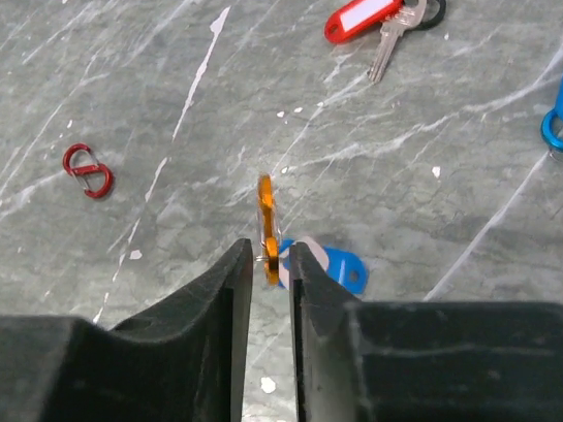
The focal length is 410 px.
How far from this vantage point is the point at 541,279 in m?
0.166

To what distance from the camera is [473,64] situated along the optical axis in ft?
0.654

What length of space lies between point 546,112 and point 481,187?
1.77 inches

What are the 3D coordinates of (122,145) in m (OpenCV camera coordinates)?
(-0.109, -0.045, 0.277)

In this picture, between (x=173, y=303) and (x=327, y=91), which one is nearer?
(x=173, y=303)

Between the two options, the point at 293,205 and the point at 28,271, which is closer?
the point at 293,205

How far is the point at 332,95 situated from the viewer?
225mm

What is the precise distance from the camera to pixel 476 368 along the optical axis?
1.30 inches

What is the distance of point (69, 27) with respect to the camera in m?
0.338

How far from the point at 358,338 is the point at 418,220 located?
0.164m

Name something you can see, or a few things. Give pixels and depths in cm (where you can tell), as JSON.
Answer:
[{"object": "blue key tag", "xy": [341, 267], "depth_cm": 18.7}, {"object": "orange carabiner clip", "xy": [268, 222]}, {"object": "metal key", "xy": [388, 43], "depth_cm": 21.4}, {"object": "red S-shaped clip", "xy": [86, 170], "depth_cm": 27.9}]

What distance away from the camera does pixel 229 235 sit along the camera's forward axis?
0.745ft

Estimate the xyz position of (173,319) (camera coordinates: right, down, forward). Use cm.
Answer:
(-2.1, 2.1, 7.8)

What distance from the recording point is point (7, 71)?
0.356 meters

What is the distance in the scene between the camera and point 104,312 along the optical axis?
0.807 ft

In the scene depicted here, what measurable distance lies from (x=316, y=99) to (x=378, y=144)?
47mm

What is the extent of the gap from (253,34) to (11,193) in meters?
0.219

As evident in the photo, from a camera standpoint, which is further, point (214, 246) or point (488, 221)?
point (214, 246)
